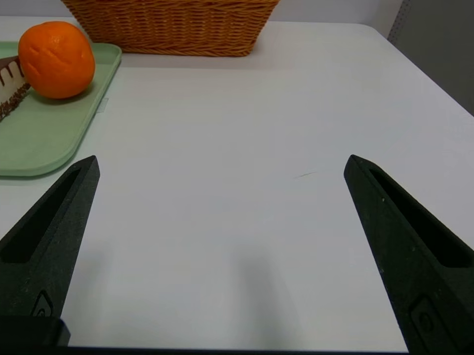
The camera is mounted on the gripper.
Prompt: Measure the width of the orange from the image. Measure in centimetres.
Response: 6.9 centimetres

